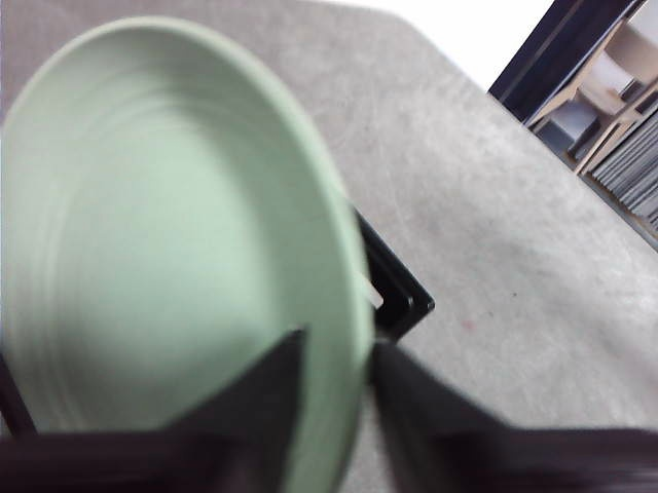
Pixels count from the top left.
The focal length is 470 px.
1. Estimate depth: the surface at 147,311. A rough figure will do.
Looks like 6 inches.
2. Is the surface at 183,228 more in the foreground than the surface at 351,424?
No
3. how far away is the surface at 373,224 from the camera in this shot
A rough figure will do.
Roughly 17 inches.
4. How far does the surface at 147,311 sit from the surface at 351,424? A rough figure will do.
3 inches or so.
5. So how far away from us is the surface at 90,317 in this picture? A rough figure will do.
Approximately 7 inches.
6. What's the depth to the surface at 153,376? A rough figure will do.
6 inches from the camera.
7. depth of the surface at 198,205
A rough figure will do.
Estimated at 6 inches.
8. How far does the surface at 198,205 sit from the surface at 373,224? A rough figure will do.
~11 inches
